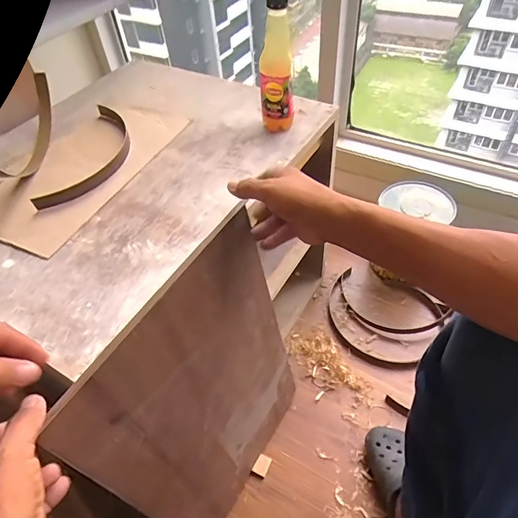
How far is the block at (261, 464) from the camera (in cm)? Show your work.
Edges: (267, 456), (257, 475)
Actual span ~ 4.3 cm
Span in pixels = sqrt((267 - 257)**2 + (475 - 456)**2) = 21 px
Focal length ~ 410 px
Depth = focal length * actual span / span in pixels = 410 * 4.3 / 21 = 84.0 cm
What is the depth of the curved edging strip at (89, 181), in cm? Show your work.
Edges: (111, 108), (37, 210)
Actual span ~ 19.8 cm
Span in pixels = sqrt((111 - 37)**2 + (210 - 108)**2) = 126 px
Depth = focal length * actual span / span in pixels = 410 * 19.8 / 126 = 64.4 cm
